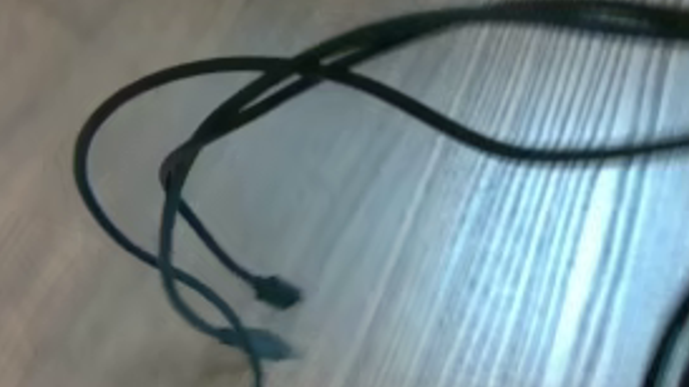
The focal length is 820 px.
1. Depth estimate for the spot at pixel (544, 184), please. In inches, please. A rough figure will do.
Approx. 18 in.
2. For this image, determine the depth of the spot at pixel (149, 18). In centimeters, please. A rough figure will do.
Approx. 38 cm.
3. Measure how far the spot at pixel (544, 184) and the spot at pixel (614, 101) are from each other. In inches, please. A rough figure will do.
Approx. 3 in.
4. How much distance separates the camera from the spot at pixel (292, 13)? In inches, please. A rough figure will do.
Approx. 16 in.
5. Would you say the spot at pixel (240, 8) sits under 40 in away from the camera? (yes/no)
Yes.
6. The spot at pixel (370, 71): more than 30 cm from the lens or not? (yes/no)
Yes.
